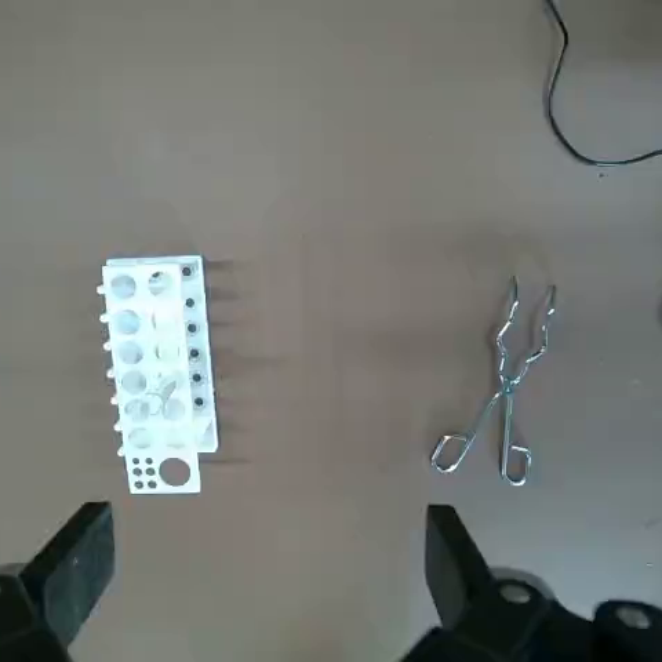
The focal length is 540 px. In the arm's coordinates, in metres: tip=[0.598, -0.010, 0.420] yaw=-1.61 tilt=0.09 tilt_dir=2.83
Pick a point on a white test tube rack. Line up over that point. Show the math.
White test tube rack: at (160, 373)
Spot straight below the gripper: (309, 303)
Gap right in the picture ≈ -0.136 m
Gap up in the picture ≈ -0.050 m
Picture right, in the arm's axes = (cos(yaw), sin(yaw)) = (cos(-1.61), sin(-1.61)) = (-0.039, -0.999)
Picture up, in the arm's axes = (-sin(yaw), cos(yaw)) = (0.999, -0.039)
Move = gap right × picture right + gap up × picture up = -0.136 × (-0.039, -0.999) + (-0.050) × (0.999, -0.039) = (-0.045, 0.138) m
Target = tip + move = (0.598, -0.010) + (-0.045, 0.138) = (0.553, 0.128) m
Length of the move = √((-0.045)² + 0.138²) = 0.145 m
Lined up already (within 0.02 m)? 0.145 ≥ 0.02, so no
